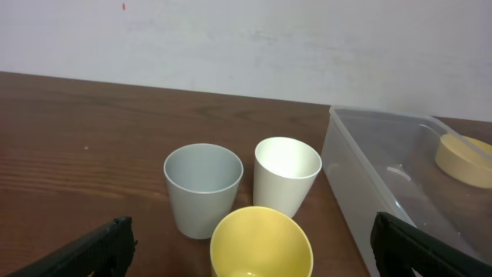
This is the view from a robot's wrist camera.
> After a horizontal flip of the picture, which one should I tell a viewer is the leftmost, the white cup located at (287,164) or the grey-blue cup located at (202,165)?
The white cup.
> Were the wrist camera rolled upside down about its lens axis, would the grey-blue cup located at (202,165) show up to the right or left of the white cup located at (287,164)?
Right.
> Sharing only one half of the picture, left or right, which half would mostly show the container located at (385,168)?
Right.
